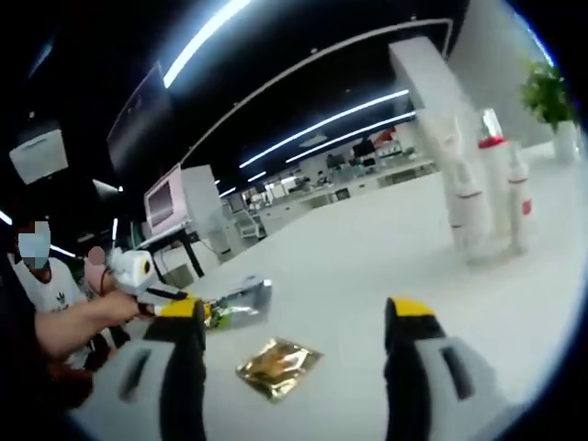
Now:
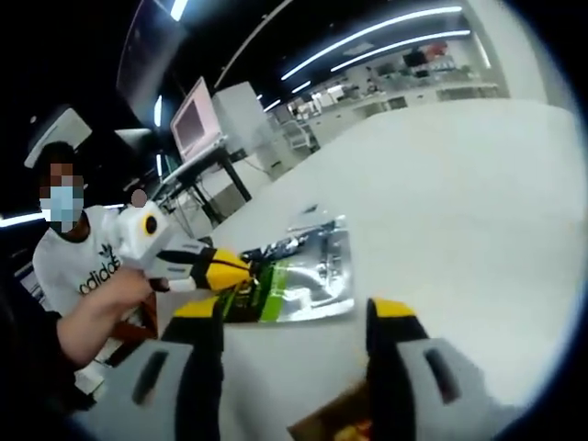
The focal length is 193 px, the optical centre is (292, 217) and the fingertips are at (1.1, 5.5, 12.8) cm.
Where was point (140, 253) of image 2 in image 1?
[138, 283]
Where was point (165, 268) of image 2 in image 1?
[153, 298]
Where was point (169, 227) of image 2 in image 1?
[154, 273]
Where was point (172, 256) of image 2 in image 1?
[156, 292]
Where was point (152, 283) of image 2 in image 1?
[140, 306]
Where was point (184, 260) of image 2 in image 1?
[165, 296]
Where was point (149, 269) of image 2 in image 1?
[140, 296]
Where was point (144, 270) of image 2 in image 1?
[137, 296]
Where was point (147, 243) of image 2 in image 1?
[143, 278]
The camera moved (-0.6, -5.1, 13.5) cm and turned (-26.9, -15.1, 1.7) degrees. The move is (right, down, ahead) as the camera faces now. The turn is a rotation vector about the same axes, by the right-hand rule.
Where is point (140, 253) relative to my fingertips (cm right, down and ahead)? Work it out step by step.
Same point in image 1: (138, 283)
Lens distortion: too large to triangulate
Depth ~ 15.9 cm
Right of the camera ~ -16.7 cm
Down from the camera ~ 3.8 cm
Offset = (right, down, depth) - fingertips = (-16.7, 3.8, 15.9) - (1.1, 5.5, 12.8) = (-17.8, -1.7, 3.1) cm
Between the fingers? no
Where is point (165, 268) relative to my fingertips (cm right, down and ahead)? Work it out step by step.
Same point in image 1: (153, 298)
Lens distortion: too large to triangulate
Depth ~ 18.2 cm
Right of the camera ~ -14.7 cm
Down from the camera ~ 5.9 cm
Offset = (right, down, depth) - fingertips = (-14.7, 5.9, 18.2) - (1.1, 5.5, 12.8) = (-15.8, 0.4, 5.4) cm
Between the fingers? no
